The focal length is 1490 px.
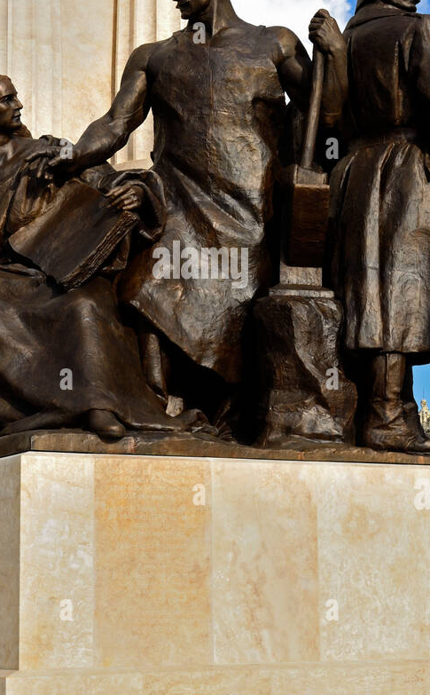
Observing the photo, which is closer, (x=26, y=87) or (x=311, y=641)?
(x=311, y=641)

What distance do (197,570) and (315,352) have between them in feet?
5.78

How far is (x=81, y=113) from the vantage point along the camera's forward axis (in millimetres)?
16358

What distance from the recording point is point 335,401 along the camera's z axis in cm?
926

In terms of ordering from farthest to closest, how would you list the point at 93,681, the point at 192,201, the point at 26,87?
the point at 26,87 > the point at 192,201 > the point at 93,681

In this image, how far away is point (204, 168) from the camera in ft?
31.6

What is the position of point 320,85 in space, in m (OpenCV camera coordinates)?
(0.68, -1.69, 9.58)

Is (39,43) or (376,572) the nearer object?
(376,572)

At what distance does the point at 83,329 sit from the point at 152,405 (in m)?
0.65

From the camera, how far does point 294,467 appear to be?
8.53 meters

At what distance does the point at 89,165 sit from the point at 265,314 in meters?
1.59

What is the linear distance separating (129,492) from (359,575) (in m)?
1.50

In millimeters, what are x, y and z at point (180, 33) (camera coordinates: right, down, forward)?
(-236, -2146, 10099)

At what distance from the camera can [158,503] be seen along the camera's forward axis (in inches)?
318

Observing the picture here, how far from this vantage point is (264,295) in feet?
31.1

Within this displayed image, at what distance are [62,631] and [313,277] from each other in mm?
2985

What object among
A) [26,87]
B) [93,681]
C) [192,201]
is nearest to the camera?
[93,681]

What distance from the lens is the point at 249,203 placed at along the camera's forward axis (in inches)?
379

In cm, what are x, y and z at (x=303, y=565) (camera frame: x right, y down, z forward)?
(50, 123, 842)

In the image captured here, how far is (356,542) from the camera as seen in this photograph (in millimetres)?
8613

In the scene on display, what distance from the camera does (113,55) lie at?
1669 centimetres

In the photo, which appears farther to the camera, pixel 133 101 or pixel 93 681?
pixel 133 101

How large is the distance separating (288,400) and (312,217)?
1.17 metres
